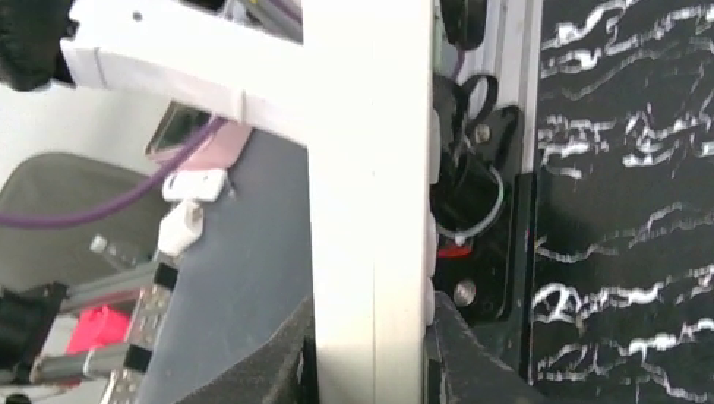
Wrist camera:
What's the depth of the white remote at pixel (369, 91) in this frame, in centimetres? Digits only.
9.7

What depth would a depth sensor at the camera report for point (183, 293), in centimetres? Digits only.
79.1

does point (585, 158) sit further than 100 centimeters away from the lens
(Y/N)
N.

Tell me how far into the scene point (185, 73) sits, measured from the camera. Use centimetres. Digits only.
40.4

